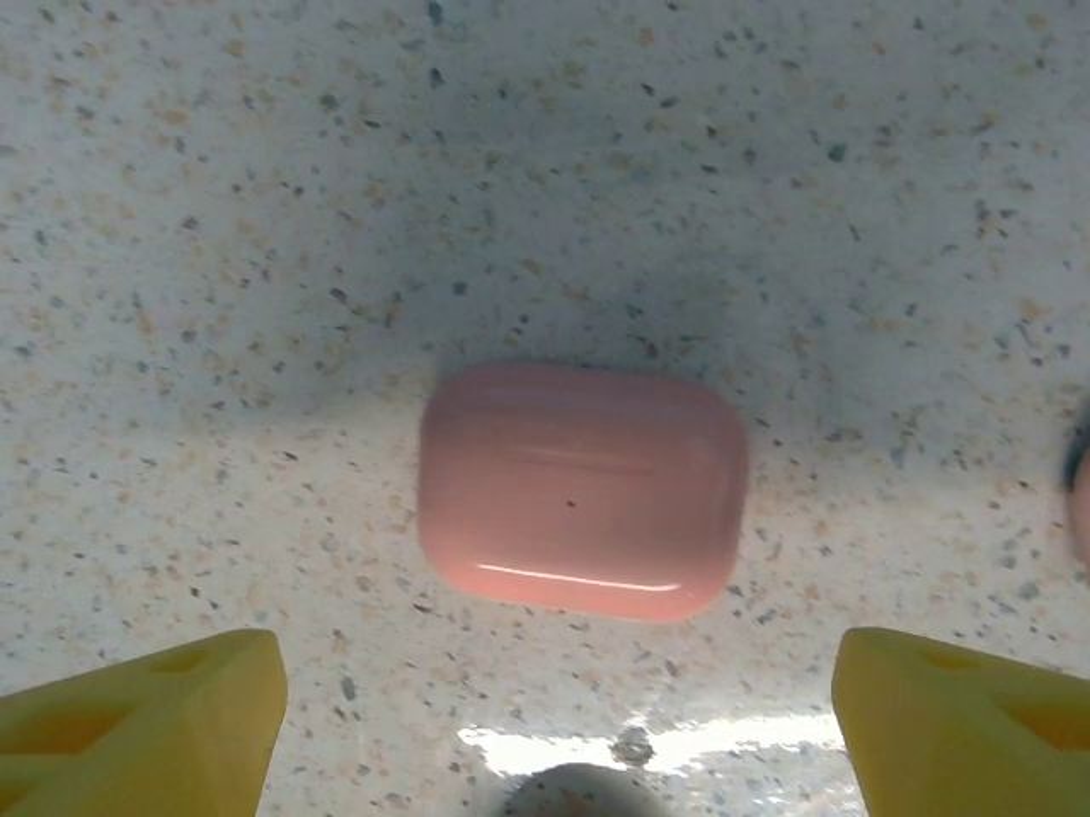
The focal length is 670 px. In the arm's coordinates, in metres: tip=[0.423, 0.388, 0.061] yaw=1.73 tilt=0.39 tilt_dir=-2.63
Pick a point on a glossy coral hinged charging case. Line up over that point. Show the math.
Glossy coral hinged charging case: pixel (585, 489)
Going straight down, the gripper lands at: (576, 598)
Gap right in the picture ~ 0.002 m
Gap up in the picture ~ 0.020 m
Picture right, in the arm's axes = (cos(yaw), sin(yaw)) = (cos(1.73), sin(1.73)) = (-0.159, 0.987)
Picture up, in the arm's axes = (-sin(yaw), cos(yaw)) = (-0.987, -0.159)
Move = gap right * picture right + gap up * picture up = 0.002 * (-0.159, 0.987) + 0.020 * (-0.987, -0.159) = (-0.020, -0.001) m
Target = tip + move = (0.423, 0.388) + (-0.020, -0.001) = (0.403, 0.387) m
Length of the move = sqrt((-0.020)**2 + (-0.001)**2) = 0.02002 m
Lined up before moving (within 0.02 m)? 0.02002 >= 0.02, so no
